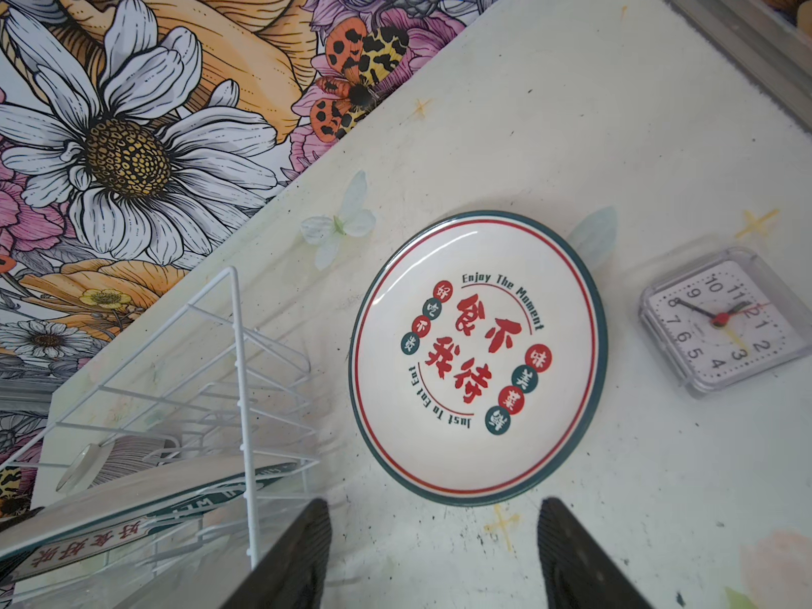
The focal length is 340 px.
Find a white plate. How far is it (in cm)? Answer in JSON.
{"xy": [468, 430], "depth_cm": 24.6}
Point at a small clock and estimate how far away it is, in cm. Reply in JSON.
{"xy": [729, 324], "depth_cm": 17.4}
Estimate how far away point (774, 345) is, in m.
0.164
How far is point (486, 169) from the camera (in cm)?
30.2
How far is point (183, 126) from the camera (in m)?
0.388
